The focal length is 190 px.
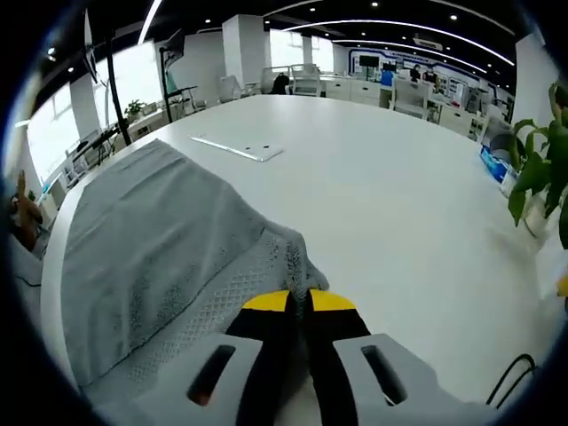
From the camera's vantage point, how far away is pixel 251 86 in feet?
10.270

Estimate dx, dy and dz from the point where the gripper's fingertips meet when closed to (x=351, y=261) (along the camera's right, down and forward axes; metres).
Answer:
(0.036, -0.012, 0.016)

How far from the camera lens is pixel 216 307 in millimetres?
110

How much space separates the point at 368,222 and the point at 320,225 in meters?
0.048

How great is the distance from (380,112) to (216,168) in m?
0.583

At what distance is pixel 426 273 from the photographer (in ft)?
0.408

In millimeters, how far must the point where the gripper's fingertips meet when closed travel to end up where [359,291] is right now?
38

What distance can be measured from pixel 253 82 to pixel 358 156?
388.9 cm

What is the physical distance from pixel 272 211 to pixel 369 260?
107mm

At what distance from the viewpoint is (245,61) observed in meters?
3.194

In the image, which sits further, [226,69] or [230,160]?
[226,69]

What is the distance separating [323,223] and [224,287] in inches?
4.19

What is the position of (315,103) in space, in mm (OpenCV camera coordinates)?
(84, -405, 645)

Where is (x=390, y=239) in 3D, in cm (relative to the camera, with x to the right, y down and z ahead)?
(9.0, 2.9, 15.7)

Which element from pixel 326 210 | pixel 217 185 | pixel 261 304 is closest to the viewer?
pixel 261 304

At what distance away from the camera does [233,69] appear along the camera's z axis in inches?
130.87

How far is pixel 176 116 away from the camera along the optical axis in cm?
174.7

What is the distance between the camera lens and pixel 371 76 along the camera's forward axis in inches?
165.21

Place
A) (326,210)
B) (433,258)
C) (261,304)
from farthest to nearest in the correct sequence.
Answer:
(326,210), (433,258), (261,304)

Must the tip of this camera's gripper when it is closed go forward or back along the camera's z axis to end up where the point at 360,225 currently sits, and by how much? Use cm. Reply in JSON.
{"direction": "forward", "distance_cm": 4.5}

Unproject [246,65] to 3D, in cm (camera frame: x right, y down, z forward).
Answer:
(-107.5, -324.3, 326.4)

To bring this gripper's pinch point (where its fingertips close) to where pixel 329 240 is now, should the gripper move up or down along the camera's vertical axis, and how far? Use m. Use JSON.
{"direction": "up", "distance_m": 0.027}

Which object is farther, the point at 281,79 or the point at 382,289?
the point at 281,79

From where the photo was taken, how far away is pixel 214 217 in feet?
0.590

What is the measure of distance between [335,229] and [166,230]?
17.6 centimetres

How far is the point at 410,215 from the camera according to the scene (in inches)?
7.01

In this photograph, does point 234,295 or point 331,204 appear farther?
point 331,204
